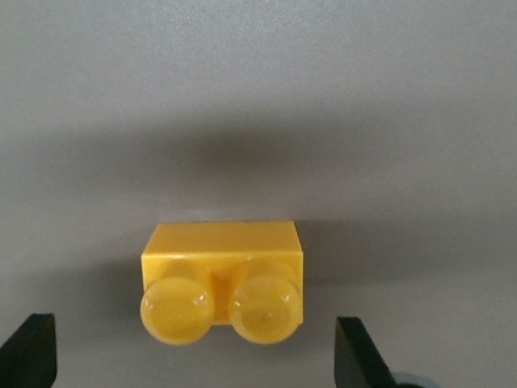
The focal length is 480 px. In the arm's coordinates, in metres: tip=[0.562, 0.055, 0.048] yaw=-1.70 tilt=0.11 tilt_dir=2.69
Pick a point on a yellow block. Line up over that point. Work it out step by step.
Yellow block: at (212, 273)
Where the gripper would land: (200, 313)
Gap right in the picture ≈ 0.004 m
Gap up in the picture ≈ 0.009 m
Picture right, in the arm's axes = (cos(yaw), sin(yaw)) = (cos(-1.70), sin(-1.70)) = (-0.129, -0.992)
Picture up, in the arm's axes = (-sin(yaw), cos(yaw)) = (0.992, -0.129)
Move = gap right × picture right + gap up × picture up = 0.004 × (-0.129, -0.992) + 0.009 × (0.992, -0.129) = (0.008, -0.005) m
Target = tip + move = (0.562, 0.055) + (0.008, -0.005) = (0.570, 0.050) m
Distance to move = √(0.008² + (-0.005)²) = 0.009 m
Lined up before the move (within 0.02 m)? 0.009 < 0.02, so yes
